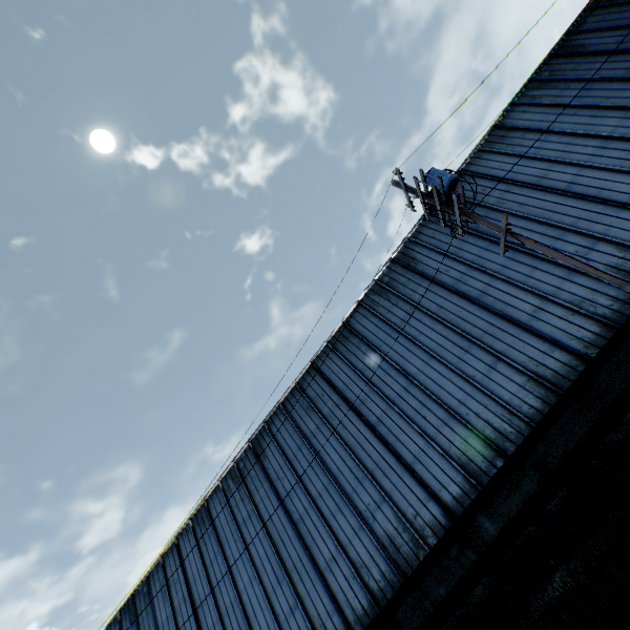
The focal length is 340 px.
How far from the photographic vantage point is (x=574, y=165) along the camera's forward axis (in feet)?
47.1

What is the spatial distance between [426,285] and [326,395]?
7.48 m

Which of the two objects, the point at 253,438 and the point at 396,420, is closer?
the point at 396,420

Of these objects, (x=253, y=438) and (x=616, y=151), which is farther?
(x=253, y=438)

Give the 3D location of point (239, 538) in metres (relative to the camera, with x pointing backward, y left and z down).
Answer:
(-17.08, 3.77, 11.25)

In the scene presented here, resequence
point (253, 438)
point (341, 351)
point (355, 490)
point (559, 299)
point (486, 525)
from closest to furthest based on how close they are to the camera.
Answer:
point (486, 525) → point (559, 299) → point (355, 490) → point (341, 351) → point (253, 438)

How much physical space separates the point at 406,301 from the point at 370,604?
40.5 feet

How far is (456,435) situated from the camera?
1307 centimetres

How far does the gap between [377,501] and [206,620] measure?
10.9 meters

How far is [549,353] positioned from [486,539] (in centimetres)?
683

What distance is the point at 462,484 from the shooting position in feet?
40.4

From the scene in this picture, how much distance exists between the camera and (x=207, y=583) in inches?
677

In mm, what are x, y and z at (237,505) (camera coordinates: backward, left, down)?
(-17941, 4079, 10104)

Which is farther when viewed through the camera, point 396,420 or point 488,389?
point 396,420

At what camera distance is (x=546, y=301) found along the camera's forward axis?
511 inches

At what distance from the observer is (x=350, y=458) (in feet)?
50.0

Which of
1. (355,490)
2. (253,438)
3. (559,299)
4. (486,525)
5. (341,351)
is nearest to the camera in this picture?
(486,525)

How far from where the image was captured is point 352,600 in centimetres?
1301

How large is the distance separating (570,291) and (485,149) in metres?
8.94

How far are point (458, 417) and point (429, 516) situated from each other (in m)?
3.76

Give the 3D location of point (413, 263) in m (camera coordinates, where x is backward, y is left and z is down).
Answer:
(-17.30, -5.08, -2.69)

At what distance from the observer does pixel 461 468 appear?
12.5 meters

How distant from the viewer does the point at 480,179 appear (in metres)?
16.9
